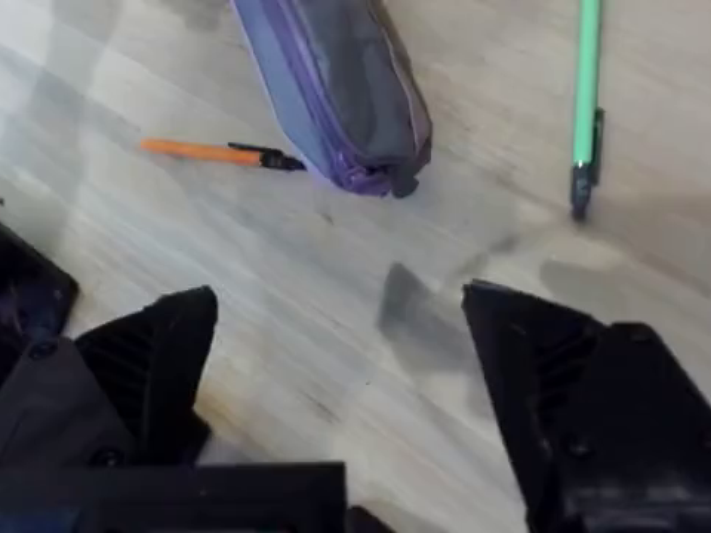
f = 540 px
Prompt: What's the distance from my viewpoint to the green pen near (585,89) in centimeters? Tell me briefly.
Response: About 31.4 cm from the camera.

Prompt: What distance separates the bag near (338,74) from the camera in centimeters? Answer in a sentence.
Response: It's 29.4 cm away.

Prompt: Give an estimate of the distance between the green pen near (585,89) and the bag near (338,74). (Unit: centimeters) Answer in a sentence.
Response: I'd say 14.2 cm.

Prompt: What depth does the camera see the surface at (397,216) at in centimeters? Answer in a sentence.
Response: The camera is 36.8 cm from the surface at (397,216).

